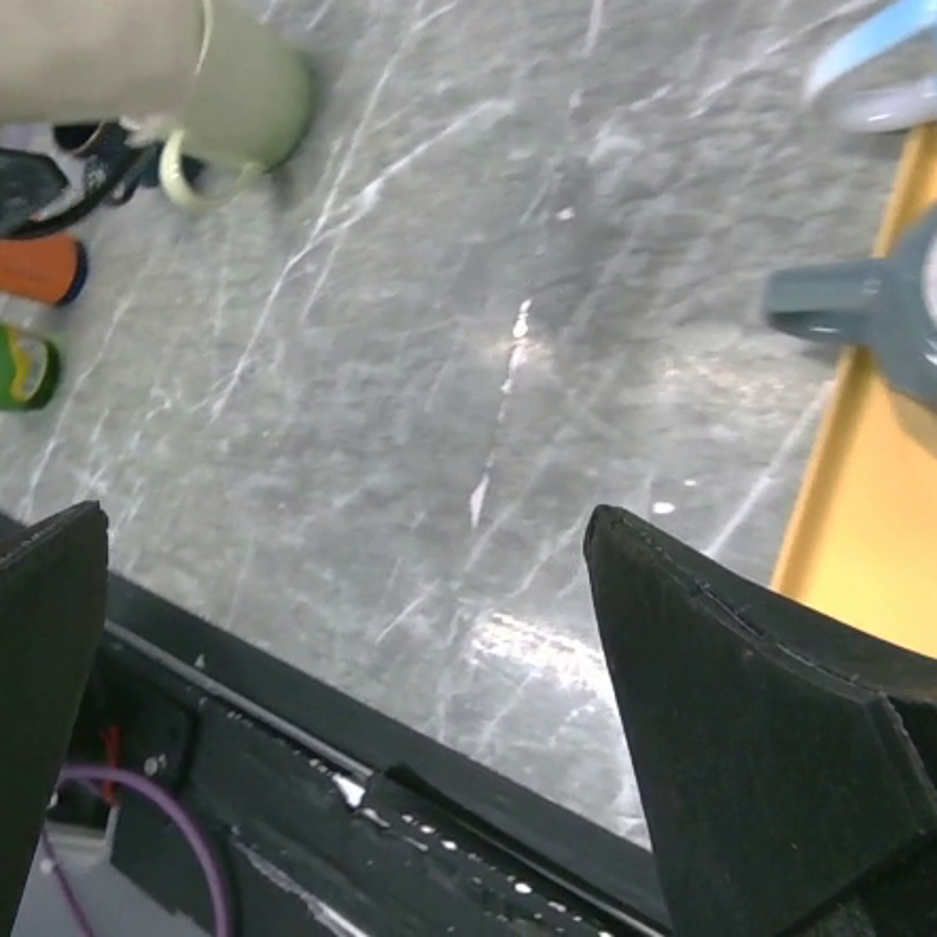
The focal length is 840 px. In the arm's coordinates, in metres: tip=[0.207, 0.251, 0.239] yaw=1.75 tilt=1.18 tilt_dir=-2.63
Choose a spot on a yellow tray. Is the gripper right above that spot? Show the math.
Yellow tray: pixel (918, 554)
Going straight down, the gripper lands at: (732, 556)
Offset right in the picture: about 0.063 m
Offset up in the picture: about 0.000 m
Picture right, in the arm's axes = (cos(yaw), sin(yaw)) = (cos(1.75), sin(1.75)) = (-0.178, 0.984)
Picture up, in the arm's axes = (-sin(yaw), cos(yaw)) = (-0.984, -0.178)
Move = offset right * picture right + offset up * picture up = 0.063 * (-0.178, 0.984) + 0.000 * (-0.984, -0.178) = (-0.011, 0.062) m
New position = tip + move = (0.207, 0.251) + (-0.011, 0.062) = (0.196, 0.313) m
Distance to move = sqrt((-0.011)^2 + 0.062^2) = 0.063 m
Lined up (within 0.02 m)? 0.063 >= 0.02, so no
